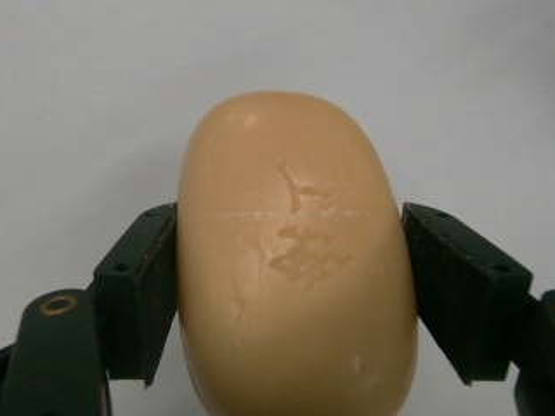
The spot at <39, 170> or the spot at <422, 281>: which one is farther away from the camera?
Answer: The spot at <39, 170>
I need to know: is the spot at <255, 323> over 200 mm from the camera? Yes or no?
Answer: No
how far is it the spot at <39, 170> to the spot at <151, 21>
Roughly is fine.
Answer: 108 mm
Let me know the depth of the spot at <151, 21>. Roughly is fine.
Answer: 212 mm
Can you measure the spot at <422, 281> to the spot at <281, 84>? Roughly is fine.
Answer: 144 mm
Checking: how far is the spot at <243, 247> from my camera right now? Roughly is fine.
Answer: 79 mm
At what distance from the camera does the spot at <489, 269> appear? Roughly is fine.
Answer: 71 mm
